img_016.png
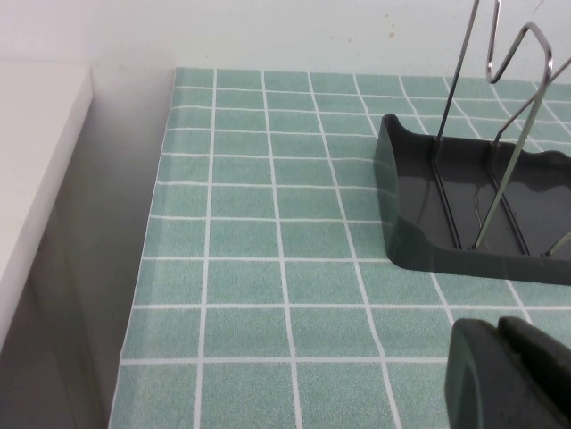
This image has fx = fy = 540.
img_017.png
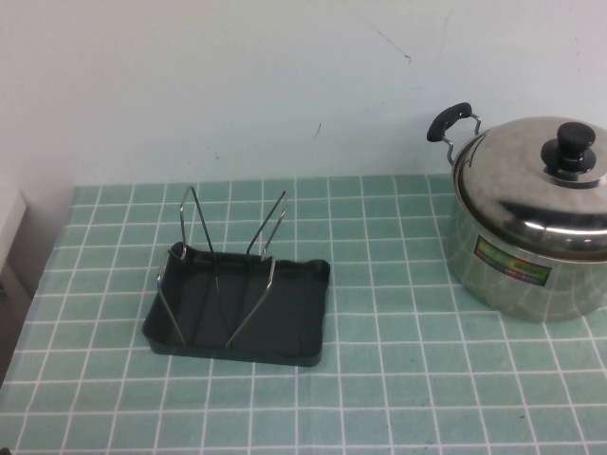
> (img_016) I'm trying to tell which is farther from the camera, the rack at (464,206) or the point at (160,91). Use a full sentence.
When the rack at (464,206) and the point at (160,91) are compared by camera distance, the farther is the point at (160,91).
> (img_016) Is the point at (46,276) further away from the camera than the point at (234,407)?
Yes.
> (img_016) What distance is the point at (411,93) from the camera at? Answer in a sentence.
The camera's distance to the point at (411,93) comes out to 60.0 centimetres.
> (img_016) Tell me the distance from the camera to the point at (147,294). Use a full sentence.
Measured from the camera, the point at (147,294) is 33.6 centimetres away.
